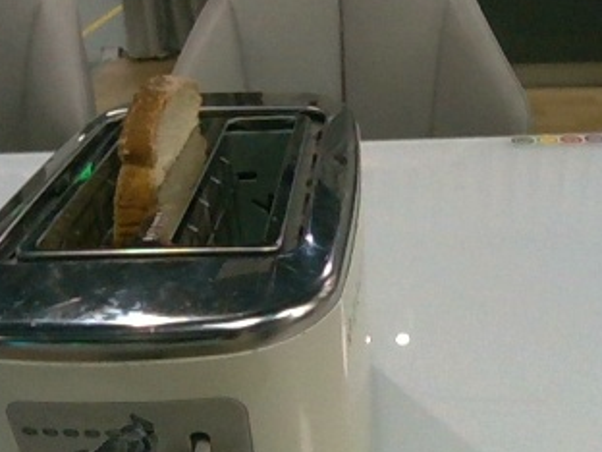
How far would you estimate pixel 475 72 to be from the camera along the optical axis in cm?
96.8

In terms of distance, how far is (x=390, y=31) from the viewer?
1.024 metres

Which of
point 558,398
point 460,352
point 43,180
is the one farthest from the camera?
point 460,352

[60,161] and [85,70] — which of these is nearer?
[60,161]

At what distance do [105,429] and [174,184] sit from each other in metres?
0.130

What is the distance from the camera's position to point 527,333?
0.544 m

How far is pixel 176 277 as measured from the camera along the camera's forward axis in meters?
0.274

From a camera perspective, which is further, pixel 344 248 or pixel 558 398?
pixel 558 398

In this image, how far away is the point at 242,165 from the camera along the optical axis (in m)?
0.433

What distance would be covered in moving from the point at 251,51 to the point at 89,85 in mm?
217

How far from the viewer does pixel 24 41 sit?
1058 mm

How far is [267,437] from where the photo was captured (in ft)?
0.878

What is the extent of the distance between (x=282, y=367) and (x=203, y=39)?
803 mm

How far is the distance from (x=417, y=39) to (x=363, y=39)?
73mm

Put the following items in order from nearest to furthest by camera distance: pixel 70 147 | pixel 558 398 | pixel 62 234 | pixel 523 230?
pixel 62 234 < pixel 70 147 < pixel 558 398 < pixel 523 230

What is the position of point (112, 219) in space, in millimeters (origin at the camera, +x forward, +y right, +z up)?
(358, -85, 3)

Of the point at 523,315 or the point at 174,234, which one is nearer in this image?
the point at 174,234

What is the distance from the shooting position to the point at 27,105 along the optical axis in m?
1.054

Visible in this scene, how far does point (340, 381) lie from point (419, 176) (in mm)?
519

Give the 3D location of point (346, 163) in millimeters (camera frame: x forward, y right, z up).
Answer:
(365, 22, 29)

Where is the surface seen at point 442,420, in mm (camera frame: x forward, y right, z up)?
(472, 89, -122)

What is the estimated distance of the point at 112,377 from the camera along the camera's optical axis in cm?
25.4

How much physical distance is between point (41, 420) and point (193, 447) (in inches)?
2.04
